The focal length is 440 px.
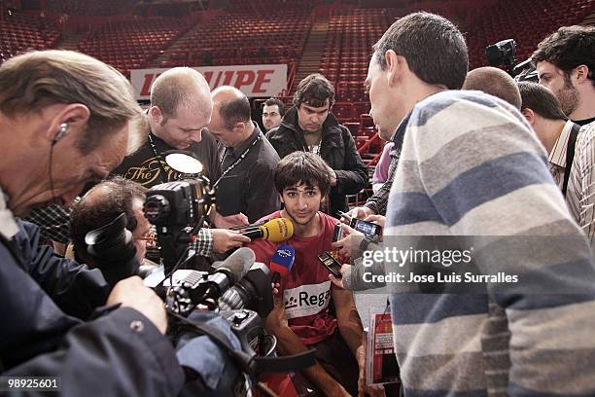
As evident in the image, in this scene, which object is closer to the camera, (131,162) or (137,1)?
(131,162)

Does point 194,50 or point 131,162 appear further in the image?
point 194,50

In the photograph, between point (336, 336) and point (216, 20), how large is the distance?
16.0m

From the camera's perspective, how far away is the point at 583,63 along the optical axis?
2.15m

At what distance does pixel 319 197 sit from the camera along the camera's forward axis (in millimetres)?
2088

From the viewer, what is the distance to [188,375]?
2.58 ft

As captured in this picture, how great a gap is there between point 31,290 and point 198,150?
6.27 ft

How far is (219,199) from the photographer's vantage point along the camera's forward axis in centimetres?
260

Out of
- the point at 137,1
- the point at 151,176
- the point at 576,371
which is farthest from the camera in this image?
the point at 137,1

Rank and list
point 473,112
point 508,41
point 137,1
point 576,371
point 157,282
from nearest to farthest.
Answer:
point 576,371 < point 473,112 < point 157,282 < point 508,41 < point 137,1

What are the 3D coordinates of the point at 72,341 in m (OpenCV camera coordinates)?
(-0.34, 0.22, 0.67)

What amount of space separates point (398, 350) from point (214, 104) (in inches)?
88.5

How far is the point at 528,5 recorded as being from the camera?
11.9 meters

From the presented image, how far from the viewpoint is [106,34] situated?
1552 centimetres

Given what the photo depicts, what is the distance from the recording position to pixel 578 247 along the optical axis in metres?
0.67

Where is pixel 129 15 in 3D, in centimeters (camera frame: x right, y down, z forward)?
(-653, -714, 1709)

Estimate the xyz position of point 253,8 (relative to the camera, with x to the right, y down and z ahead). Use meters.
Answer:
(-1.66, -7.11, 16.42)

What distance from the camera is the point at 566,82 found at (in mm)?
2207

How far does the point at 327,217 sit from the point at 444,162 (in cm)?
142

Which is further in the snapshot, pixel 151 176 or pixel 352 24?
pixel 352 24

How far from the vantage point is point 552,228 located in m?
0.67

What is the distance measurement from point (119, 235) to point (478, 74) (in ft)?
4.25

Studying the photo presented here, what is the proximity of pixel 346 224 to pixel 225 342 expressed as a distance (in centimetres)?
120
